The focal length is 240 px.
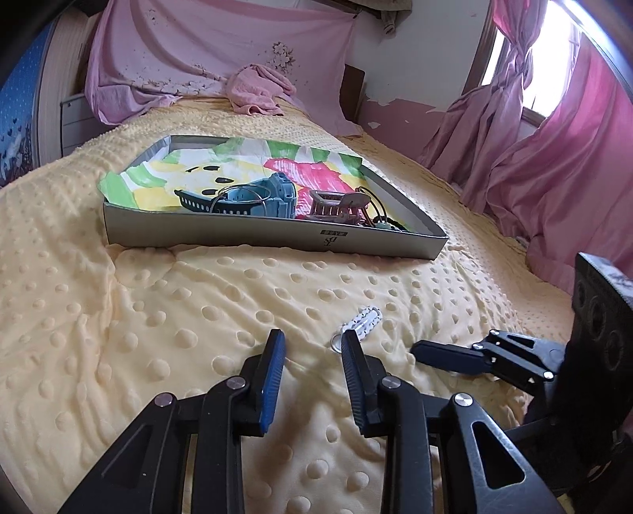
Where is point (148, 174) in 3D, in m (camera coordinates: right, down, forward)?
(-0.187, -0.116, 0.215)

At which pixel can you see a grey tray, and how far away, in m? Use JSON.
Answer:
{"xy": [277, 233], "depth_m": 0.177}

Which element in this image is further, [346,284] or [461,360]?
[346,284]

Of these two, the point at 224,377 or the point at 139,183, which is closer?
the point at 224,377

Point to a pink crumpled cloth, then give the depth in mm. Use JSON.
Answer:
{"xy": [257, 89], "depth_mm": 864}

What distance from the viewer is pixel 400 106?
1.205 metres

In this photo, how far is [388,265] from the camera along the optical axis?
0.230m

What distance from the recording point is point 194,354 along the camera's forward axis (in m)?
0.099

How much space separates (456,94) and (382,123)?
61.8 centimetres

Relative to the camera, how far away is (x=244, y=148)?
1.101ft

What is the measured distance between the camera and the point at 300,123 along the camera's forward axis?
83.8 centimetres

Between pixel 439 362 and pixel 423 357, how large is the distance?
0.50 inches

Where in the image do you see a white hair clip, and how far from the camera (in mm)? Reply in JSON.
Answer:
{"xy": [362, 321], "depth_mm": 156}

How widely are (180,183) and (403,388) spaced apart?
0.927 ft

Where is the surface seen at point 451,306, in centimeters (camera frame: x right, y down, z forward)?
(12.7, 2.8, 19.7)

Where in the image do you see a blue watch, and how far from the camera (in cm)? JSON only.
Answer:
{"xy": [253, 196], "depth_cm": 19.6}

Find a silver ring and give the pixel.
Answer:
[336,343]

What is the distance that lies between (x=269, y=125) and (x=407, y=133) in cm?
95.4

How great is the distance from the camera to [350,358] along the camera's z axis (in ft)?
0.317

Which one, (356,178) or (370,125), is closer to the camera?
(356,178)

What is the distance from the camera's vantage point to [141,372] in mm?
83

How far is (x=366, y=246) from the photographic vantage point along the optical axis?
0.219m
